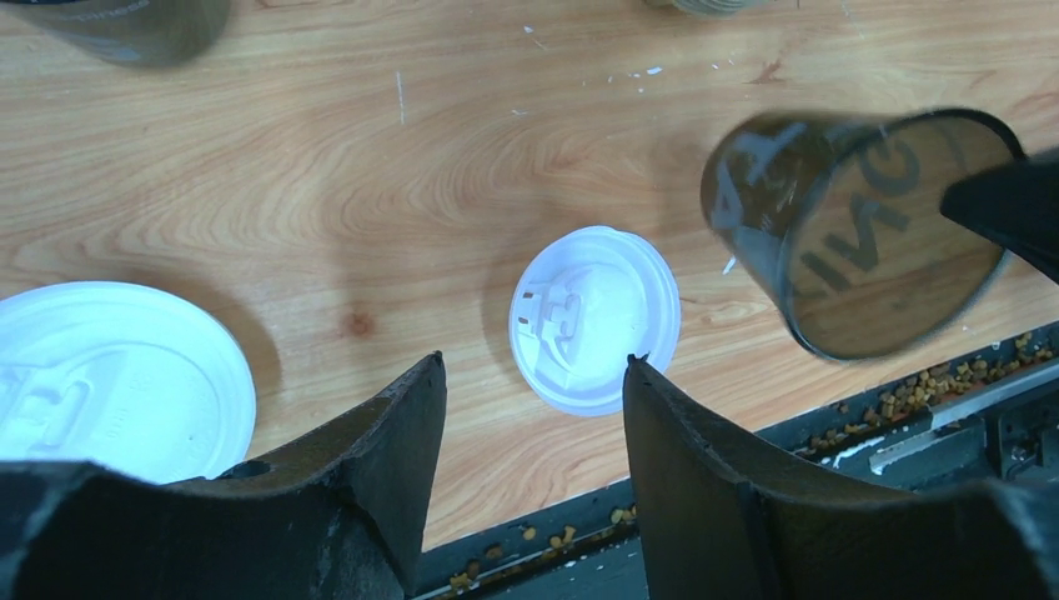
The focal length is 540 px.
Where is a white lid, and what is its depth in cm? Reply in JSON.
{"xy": [597, 299], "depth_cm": 27.6}
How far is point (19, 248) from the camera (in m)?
0.202
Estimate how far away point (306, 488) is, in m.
0.063
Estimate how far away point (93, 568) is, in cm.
3.4
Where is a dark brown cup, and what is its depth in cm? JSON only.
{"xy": [826, 184], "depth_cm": 16.2}
